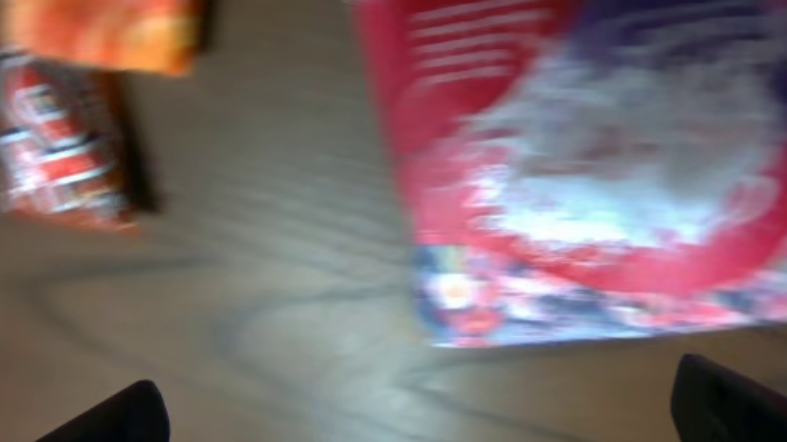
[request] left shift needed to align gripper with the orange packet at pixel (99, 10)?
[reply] yes
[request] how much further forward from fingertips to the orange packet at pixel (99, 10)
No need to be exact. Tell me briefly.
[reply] 4 inches from the fingertips.
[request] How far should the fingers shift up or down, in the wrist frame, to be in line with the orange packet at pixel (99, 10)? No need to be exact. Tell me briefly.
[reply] 3 inches up in the tool frame.
